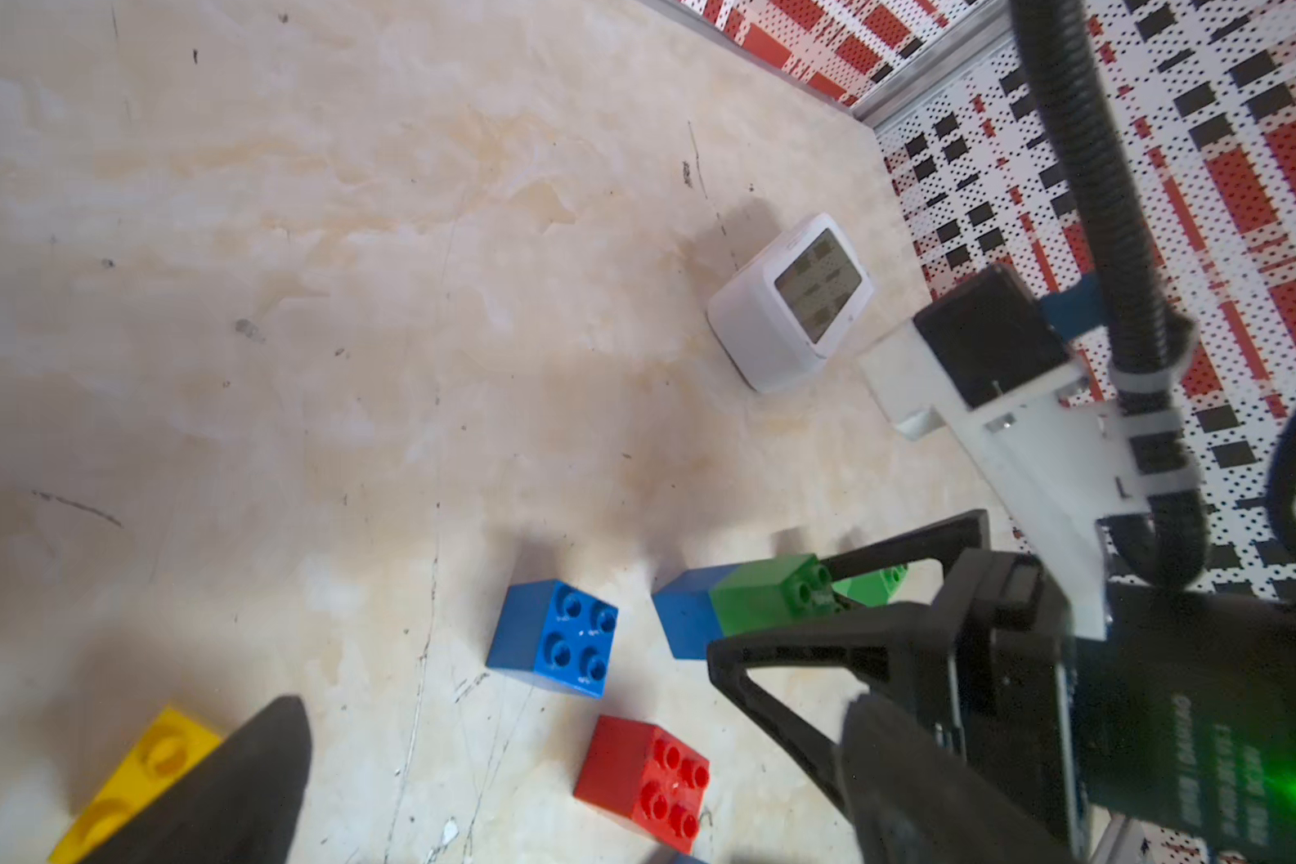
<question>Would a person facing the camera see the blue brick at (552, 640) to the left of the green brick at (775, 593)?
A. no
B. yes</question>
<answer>A. no</answer>
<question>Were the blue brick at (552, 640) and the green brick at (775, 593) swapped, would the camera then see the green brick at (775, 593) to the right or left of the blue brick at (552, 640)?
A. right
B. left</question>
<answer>B. left</answer>
